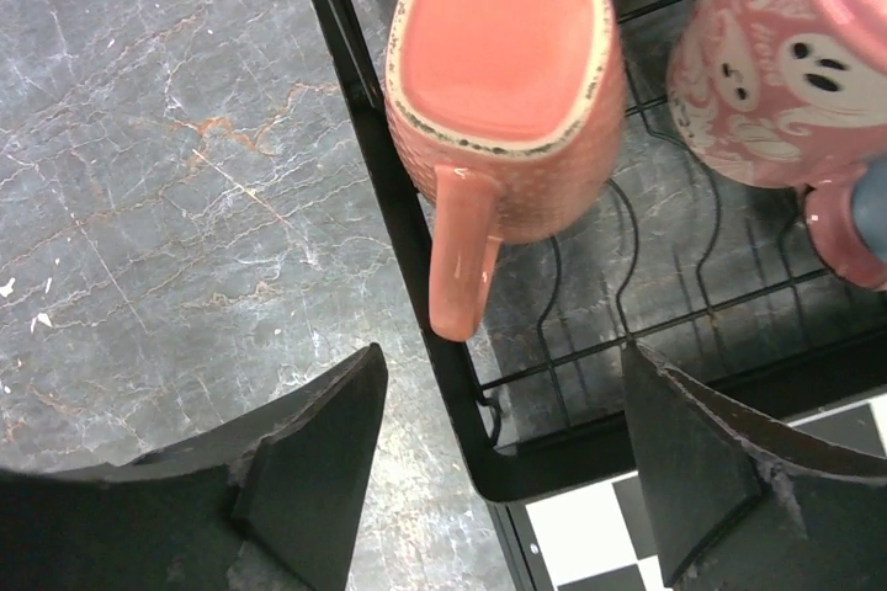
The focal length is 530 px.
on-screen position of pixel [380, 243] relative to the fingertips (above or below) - above
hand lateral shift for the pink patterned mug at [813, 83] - right 7.4 cm
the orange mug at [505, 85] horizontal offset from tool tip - right 0.1 cm
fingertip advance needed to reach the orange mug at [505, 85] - 3.2 cm
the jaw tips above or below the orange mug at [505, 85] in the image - below
